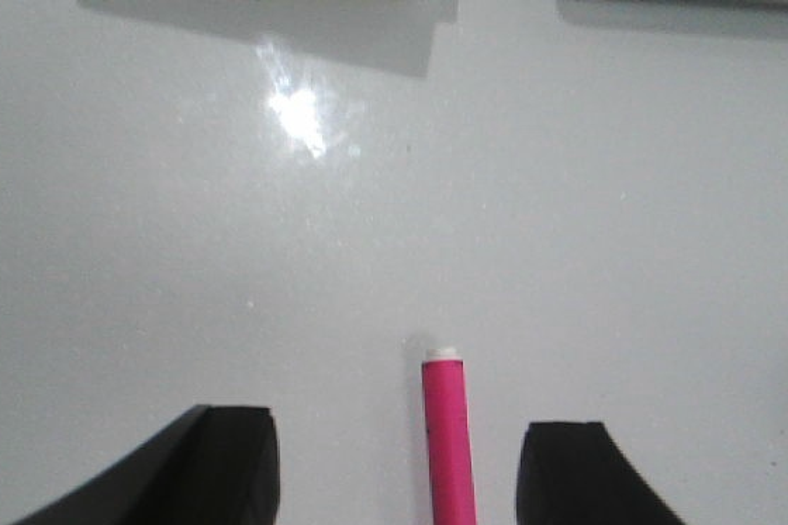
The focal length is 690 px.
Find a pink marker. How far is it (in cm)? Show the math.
Pixel: (442, 369)
Edge pixels: (434, 514), (475, 510)
Apparent span = sqrt((475 - 434)**2 + (514 - 510)**2) = 41 px
Real span ~ 1.5 cm
Depth = focal length * real span / apparent span = 690 * 1.5 / 41 = 25.2 cm
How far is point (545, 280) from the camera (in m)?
0.276
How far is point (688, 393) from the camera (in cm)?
27.2
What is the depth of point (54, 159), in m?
0.269
